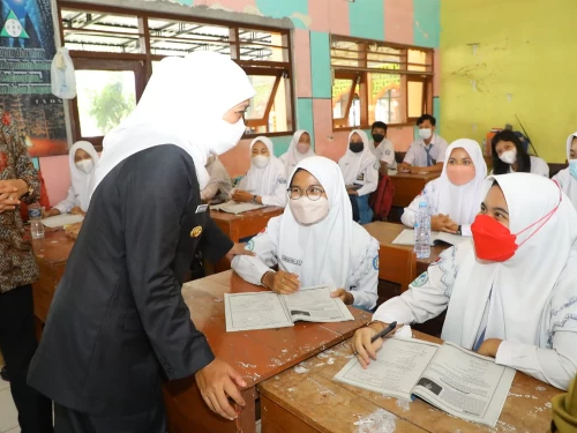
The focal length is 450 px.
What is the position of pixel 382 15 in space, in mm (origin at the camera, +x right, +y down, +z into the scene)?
(1361, -2906, 6507)

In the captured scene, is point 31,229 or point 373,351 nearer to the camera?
point 373,351

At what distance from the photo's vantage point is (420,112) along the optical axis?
758cm

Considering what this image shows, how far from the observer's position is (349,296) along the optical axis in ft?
5.49

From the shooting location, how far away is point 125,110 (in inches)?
174

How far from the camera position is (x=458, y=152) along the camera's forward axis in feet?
9.57

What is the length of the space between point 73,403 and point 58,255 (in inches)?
60.5

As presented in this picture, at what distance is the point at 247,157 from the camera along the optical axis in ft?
17.5

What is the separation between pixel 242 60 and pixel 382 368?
4.66 meters

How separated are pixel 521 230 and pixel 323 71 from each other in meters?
4.98

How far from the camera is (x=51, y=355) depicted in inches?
40.3

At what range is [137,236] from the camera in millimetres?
872

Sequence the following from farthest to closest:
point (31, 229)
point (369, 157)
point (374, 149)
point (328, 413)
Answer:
point (374, 149) > point (369, 157) > point (31, 229) > point (328, 413)

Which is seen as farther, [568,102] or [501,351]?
[568,102]

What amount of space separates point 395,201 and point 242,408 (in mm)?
4686

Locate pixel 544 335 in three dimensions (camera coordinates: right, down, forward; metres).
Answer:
(0.72, 0.34, 1.28)

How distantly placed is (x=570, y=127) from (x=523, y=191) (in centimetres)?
604

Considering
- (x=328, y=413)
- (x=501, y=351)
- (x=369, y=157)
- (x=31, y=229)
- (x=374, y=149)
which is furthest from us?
(x=374, y=149)

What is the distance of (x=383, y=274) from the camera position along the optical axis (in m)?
2.30

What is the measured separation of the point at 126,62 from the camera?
4.32 metres

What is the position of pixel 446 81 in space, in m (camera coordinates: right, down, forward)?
(2.64, -2.26, 7.55)

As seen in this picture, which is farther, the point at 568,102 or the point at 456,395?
the point at 568,102

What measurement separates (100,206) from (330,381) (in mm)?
647
